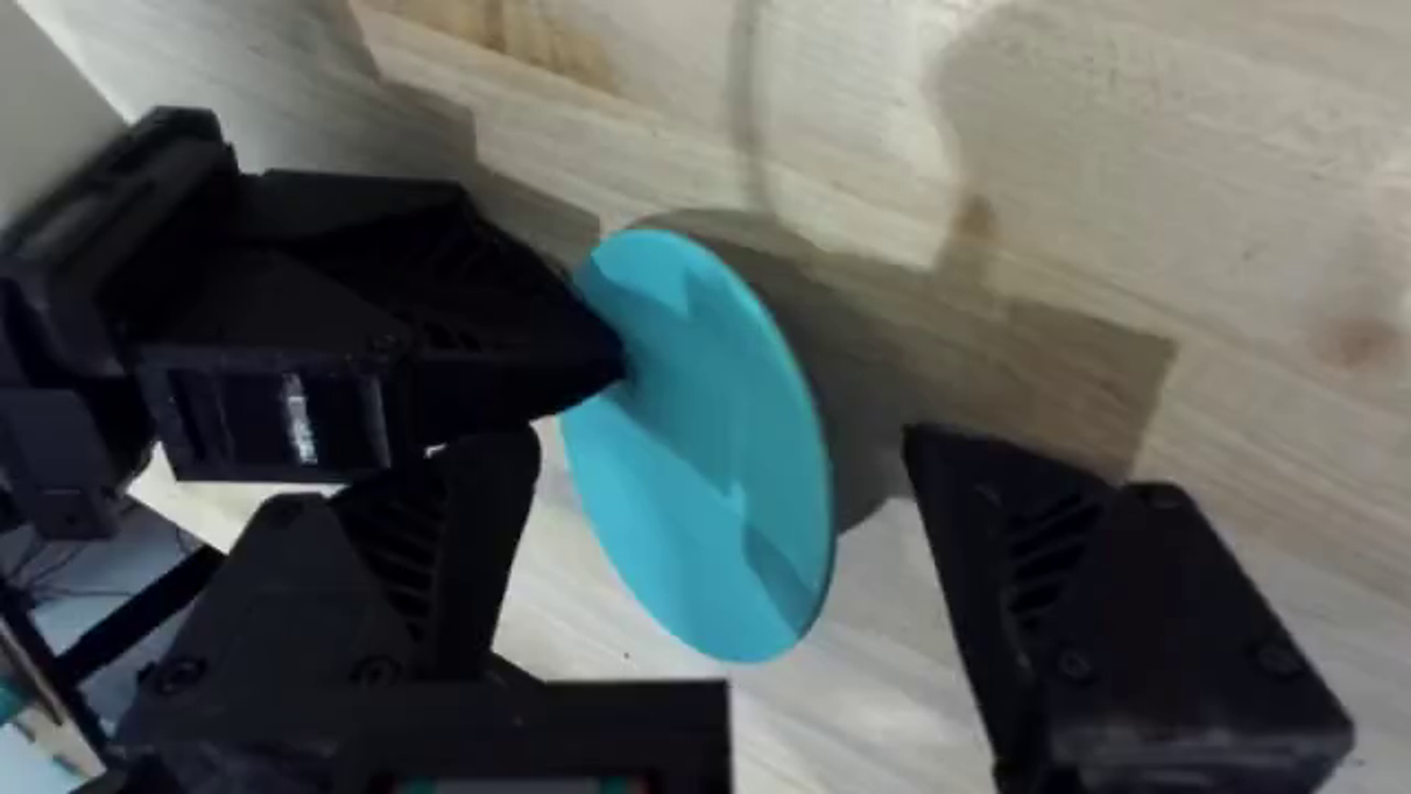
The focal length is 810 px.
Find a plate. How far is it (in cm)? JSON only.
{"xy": [711, 468], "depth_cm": 20.3}
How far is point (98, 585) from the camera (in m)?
2.167
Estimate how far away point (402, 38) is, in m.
0.213
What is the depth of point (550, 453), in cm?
28.1
